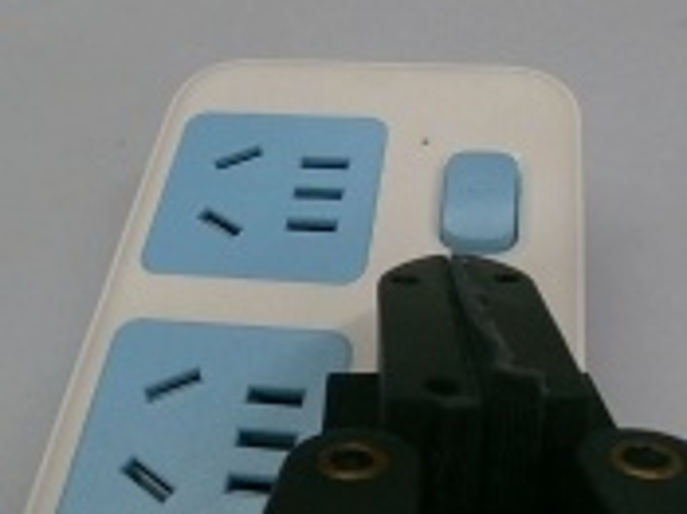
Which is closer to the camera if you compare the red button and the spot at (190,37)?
Not in the image.

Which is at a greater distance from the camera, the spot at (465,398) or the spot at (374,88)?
spot at (374,88)

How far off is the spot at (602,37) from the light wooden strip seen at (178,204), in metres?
Not in view.

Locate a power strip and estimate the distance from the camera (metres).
(147,343), 0.121 m

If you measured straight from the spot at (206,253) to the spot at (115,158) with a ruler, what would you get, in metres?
0.066

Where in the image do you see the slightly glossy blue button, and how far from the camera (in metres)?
(480,202), 0.127 m

